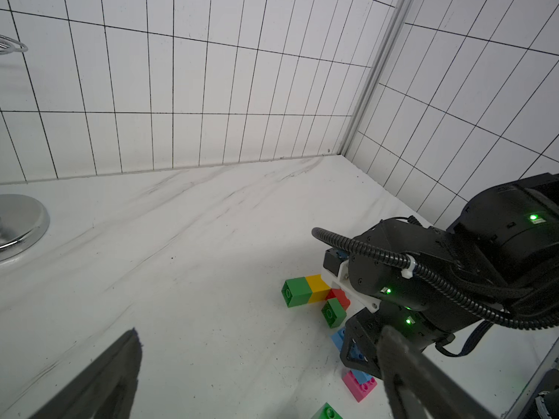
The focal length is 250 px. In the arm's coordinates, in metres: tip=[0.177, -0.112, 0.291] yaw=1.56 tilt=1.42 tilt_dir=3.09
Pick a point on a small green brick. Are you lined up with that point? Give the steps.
Small green brick: pixel (295, 290)
Spot straight below the gripper: below the image
Gap right in the image ~ 0.133 m
Gap up in the image ~ 0.205 m
Image right, in the arm's axes = (cos(yaw), sin(yaw)) = (cos(1.56), sin(1.56)) = (0.011, 1.000)
Image up, in the arm's axes = (-sin(yaw), cos(yaw)) = (-1.000, 0.011)
Move = gap right * image right + gap up * image up = 0.133 * (0.011, 1.000) + 0.205 * (-1.000, 0.011) = (-0.204, 0.135) m
Goal = tip + move = (0.177, -0.112) + (-0.204, 0.135) = (-0.027, 0.023) m
Distance to move = sqrt((-0.204)**2 + 0.135**2) = 0.245 m
Lined up (within 0.02 m)? 0.245 >= 0.02, so no
